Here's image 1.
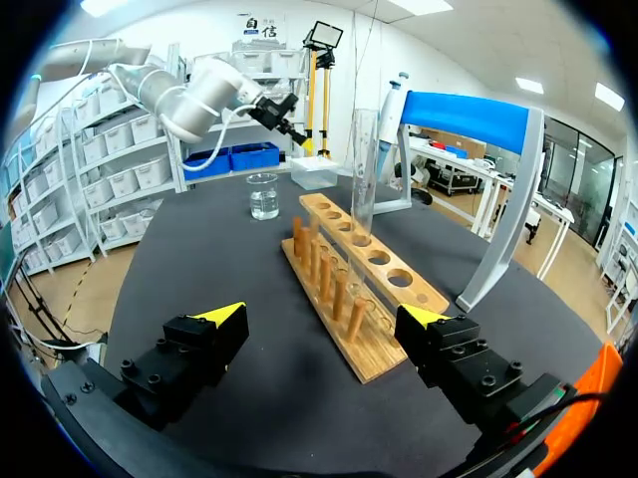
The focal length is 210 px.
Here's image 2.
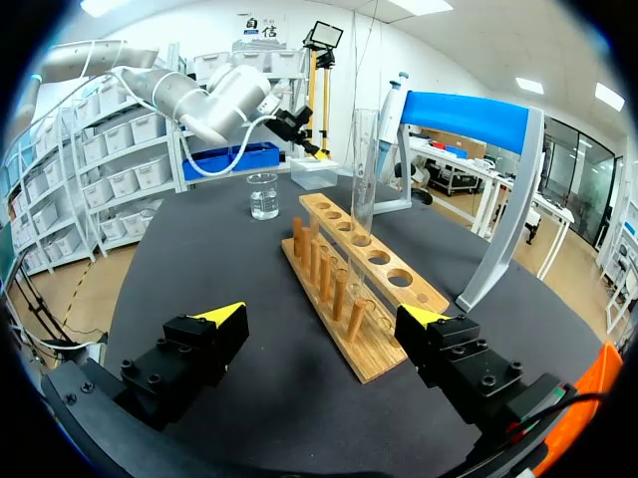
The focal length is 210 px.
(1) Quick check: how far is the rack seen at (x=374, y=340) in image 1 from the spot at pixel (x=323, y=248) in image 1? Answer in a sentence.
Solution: The distance from the rack seen at (x=374, y=340) in image 1 to the spot at pixel (x=323, y=248) in image 1 is 6.4 inches.
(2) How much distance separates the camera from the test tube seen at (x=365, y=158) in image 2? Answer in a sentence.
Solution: From the lens, the test tube seen at (x=365, y=158) in image 2 is about 6.3 inches away.
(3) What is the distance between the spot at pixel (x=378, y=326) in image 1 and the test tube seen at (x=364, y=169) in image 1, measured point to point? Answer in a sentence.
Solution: The segment joining the spot at pixel (x=378, y=326) in image 1 and the test tube seen at (x=364, y=169) in image 1 has a length of 6.1 inches.
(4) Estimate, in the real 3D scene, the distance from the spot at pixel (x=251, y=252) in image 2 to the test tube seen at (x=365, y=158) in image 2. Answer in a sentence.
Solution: The actual distance between the spot at pixel (x=251, y=252) in image 2 and the test tube seen at (x=365, y=158) in image 2 is close to 9.6 inches.
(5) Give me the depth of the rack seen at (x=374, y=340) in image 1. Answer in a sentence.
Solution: The photo places the rack seen at (x=374, y=340) in image 1 at a depth of 7.2 inches.
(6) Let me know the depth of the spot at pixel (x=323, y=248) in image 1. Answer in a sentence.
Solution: Relative to the camera, the spot at pixel (x=323, y=248) in image 1 sits at a depth of 12.3 inches.
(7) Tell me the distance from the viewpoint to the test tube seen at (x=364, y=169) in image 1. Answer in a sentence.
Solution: Along the camera's viewing axis, the test tube seen at (x=364, y=169) in image 1 is 6.5 inches out.
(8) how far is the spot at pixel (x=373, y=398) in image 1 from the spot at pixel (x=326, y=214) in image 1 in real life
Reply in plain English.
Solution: Straight-line distance, the spot at pixel (x=326, y=214) in image 1 to the spot at pixel (x=373, y=398) in image 1: 8.4 inches.
